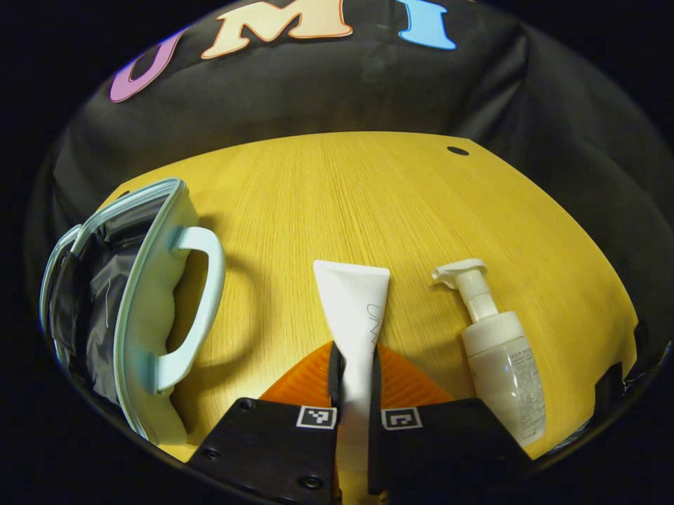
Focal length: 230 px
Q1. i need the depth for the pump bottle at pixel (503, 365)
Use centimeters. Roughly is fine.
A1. Its depth is about 10 cm.

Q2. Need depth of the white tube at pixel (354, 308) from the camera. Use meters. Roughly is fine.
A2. 0.14 m or so.

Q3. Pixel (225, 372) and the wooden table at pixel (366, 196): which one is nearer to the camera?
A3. It looks like pixel (225, 372) is nearer.

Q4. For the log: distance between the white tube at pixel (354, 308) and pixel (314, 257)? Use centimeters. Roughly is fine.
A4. Straight line: 9 cm.

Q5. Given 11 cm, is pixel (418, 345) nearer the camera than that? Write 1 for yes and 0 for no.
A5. 0

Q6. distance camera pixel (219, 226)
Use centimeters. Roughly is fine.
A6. Looks like 26 cm.

